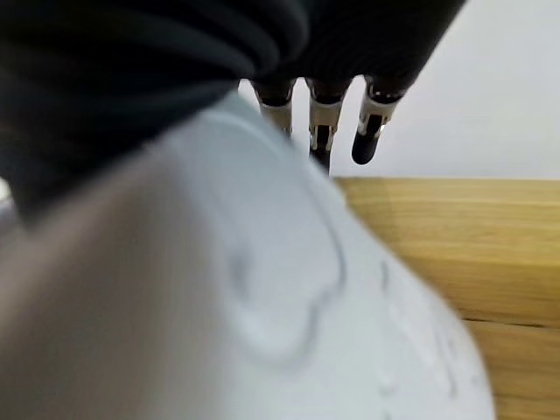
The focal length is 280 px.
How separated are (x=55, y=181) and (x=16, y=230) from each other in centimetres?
1.8

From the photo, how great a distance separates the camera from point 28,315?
0.061m

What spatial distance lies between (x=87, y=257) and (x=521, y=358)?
13.2 cm

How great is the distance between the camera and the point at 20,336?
59 mm

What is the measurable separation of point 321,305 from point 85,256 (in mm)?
58

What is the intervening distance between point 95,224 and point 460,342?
0.128 meters

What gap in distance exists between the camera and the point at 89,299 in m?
0.061

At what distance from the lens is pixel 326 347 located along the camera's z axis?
0.067 metres

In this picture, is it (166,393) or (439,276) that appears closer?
(166,393)

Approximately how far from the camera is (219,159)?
75mm

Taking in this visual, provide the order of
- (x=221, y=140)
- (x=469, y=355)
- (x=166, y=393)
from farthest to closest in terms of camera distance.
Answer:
(x=469, y=355)
(x=221, y=140)
(x=166, y=393)

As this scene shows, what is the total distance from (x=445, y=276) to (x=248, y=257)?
0.279 ft

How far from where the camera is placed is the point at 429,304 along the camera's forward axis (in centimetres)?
10.6

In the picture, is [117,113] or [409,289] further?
[409,289]

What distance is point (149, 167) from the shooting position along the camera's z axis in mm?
69

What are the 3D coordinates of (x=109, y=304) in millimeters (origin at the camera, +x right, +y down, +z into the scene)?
(-34, 17, 60)

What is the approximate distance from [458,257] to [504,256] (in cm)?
1.3

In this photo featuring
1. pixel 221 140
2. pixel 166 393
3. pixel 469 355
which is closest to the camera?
pixel 166 393

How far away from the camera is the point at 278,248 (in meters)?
0.072

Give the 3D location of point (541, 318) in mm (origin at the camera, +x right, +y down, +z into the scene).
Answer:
(88, 30, 88)

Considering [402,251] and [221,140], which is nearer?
[221,140]

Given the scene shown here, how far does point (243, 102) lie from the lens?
3.40 inches

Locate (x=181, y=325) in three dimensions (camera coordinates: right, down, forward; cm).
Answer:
(-1.8, 2.1, 5.8)
